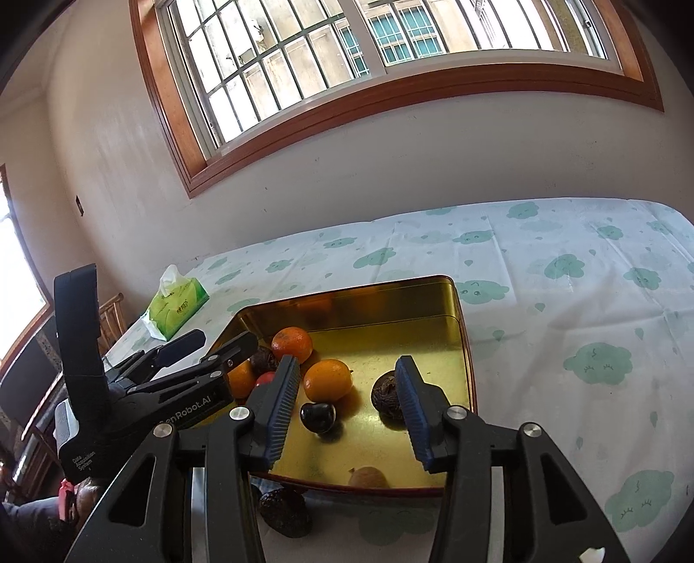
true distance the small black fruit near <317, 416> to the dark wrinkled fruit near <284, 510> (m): 0.078
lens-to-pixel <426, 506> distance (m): 0.119
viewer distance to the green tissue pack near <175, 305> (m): 0.431
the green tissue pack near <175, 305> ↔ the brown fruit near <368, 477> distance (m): 0.452
